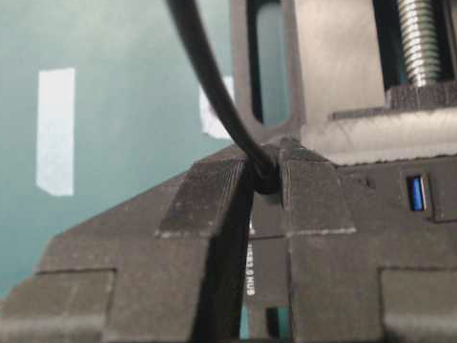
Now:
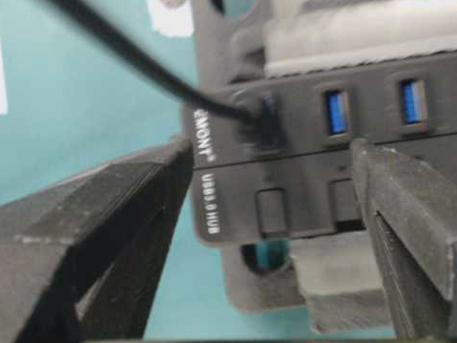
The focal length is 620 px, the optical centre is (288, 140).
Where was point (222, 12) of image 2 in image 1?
[262, 123]
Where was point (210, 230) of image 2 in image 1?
[248, 292]
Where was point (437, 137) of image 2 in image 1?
[437, 223]
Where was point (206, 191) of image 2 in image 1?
[247, 259]
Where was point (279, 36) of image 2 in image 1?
[312, 137]
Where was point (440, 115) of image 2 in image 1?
[440, 205]
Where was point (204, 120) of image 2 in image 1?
hidden
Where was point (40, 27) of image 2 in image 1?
[107, 128]
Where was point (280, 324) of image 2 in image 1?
out of view
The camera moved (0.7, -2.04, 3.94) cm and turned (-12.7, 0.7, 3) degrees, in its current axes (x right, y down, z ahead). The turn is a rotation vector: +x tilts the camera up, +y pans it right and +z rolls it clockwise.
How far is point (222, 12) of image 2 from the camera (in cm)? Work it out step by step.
In image 1: (262, 123)
Lens distortion: small
Without the rotation = (262, 123) rotated by (12.7, -0.7, -3) degrees = (249, -16)
Parallax in y = -16 − 12 = -28 px
Pixels from centre = -16 − 140 = -156 px
Depth = (focal length × move down − pixels from centre × move ahead) / parallax = (620 × (-2.04) − (-156) × 3.94) / (-28) = (-1264.8 − (-614.64)) / (-28) = -650.16 / (-28) = 23.2 cm
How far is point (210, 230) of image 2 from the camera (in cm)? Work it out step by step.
In image 1: (248, 292)
Lens distortion: small
Without the rotation = (248, 292) rotated by (12.7, -0.7, -3) degrees = (246, 154)
Parallax in y = 154 − 230 = -76 px
Pixels from centre = 154 − 140 = 14 px
Depth = (focal length × move down − pixels from centre × move ahead) / parallax = (620 × (-2.04) − 14 × 3.94) / (-76) = (-1264.8 − 55.16) / (-76) = -1319.96 / (-76) = 17.4 cm
